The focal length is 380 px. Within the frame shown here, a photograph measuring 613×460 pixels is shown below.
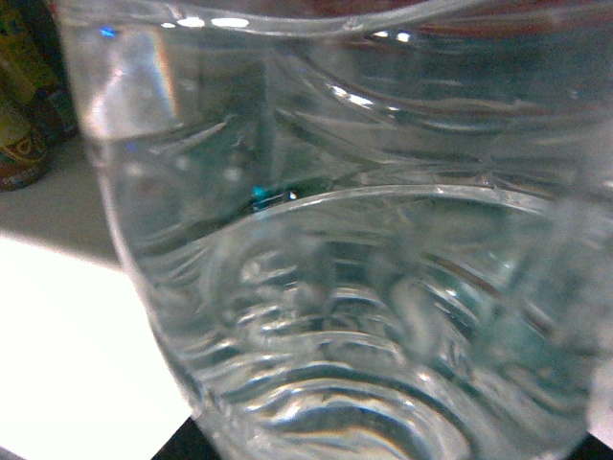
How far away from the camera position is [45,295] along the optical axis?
0.243 metres

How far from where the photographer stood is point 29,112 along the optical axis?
323 mm

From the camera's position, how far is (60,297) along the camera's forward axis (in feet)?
0.792

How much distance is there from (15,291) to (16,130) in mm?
140

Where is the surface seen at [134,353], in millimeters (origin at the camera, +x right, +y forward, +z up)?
(-99, 210, -64)

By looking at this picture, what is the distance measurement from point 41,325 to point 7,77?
20.7 centimetres

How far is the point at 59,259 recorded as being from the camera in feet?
0.870

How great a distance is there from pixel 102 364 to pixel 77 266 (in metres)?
0.086

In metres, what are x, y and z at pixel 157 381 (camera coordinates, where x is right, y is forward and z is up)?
(-0.081, 0.197, -0.075)

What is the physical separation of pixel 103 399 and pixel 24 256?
14.4cm

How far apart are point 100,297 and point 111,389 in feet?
0.220

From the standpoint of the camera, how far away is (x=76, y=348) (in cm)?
21.5

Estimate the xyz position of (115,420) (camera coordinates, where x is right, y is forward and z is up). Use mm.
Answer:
(-96, 184, -88)

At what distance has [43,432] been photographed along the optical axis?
0.182m

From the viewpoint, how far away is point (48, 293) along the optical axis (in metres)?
0.244

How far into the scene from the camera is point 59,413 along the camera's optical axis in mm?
188

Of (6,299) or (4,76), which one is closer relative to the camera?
(6,299)

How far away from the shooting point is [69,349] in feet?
0.703

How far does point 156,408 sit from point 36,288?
0.130 meters
